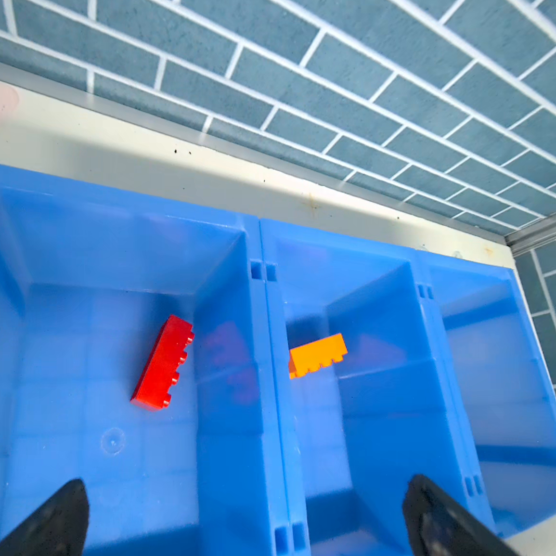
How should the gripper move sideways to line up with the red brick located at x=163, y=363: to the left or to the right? left
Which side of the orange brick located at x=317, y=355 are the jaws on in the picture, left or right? left
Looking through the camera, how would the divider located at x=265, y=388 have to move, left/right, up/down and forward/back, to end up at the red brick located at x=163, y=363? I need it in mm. 71 left / 2 up / 61 forward
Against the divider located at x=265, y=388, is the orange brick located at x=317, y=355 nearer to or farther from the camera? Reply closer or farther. farther
